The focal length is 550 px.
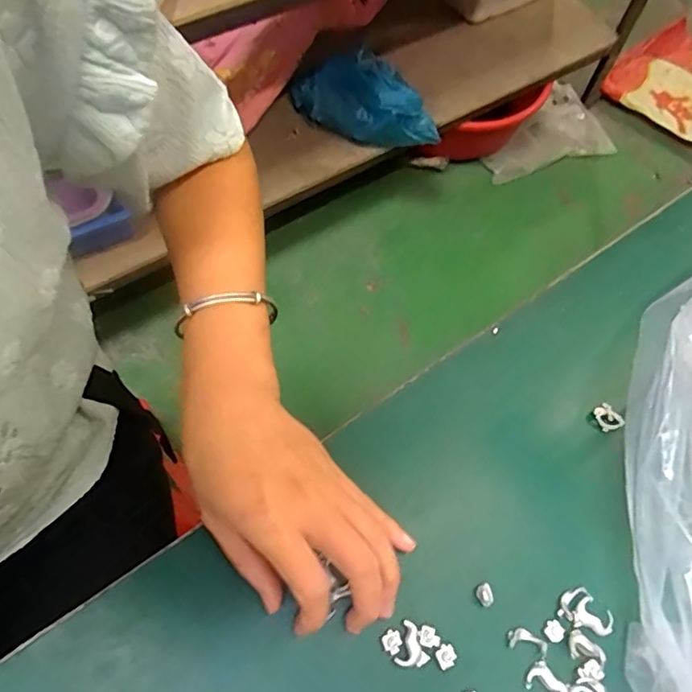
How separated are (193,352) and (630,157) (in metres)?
1.454

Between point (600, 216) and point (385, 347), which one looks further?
point (600, 216)

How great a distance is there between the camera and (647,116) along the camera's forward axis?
4.723ft

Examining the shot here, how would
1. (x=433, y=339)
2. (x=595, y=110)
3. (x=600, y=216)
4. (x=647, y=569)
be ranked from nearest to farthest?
1. (x=647, y=569)
2. (x=433, y=339)
3. (x=600, y=216)
4. (x=595, y=110)

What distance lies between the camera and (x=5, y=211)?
230 mm

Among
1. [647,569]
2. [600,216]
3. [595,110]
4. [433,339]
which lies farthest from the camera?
[595,110]

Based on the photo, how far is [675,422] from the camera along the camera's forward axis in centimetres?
24.6

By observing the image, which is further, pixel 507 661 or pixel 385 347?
pixel 385 347

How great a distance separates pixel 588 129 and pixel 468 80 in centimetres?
44.2

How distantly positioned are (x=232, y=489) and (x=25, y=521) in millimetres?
219

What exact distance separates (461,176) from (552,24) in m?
0.389

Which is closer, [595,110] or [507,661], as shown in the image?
[507,661]

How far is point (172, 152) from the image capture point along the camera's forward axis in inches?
12.88

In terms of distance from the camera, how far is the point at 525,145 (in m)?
1.380

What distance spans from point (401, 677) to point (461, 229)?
1.120 metres

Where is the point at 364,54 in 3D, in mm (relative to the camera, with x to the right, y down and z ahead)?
(36, -558, 1050)

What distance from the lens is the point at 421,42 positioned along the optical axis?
4.071 feet

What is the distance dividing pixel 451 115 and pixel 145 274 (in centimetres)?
74.2

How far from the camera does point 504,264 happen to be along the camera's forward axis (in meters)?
1.183

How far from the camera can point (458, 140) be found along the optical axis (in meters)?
1.249

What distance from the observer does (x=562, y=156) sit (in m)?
1.376

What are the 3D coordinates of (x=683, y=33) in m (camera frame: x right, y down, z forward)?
(0.979, -0.907, 1.594)

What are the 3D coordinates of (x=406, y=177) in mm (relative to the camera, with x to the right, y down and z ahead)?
(150, -416, 1357)
